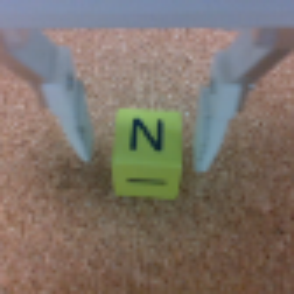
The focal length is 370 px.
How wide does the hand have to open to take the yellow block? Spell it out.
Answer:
thirty-two millimetres
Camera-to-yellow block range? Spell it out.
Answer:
one hundred seventy-nine millimetres
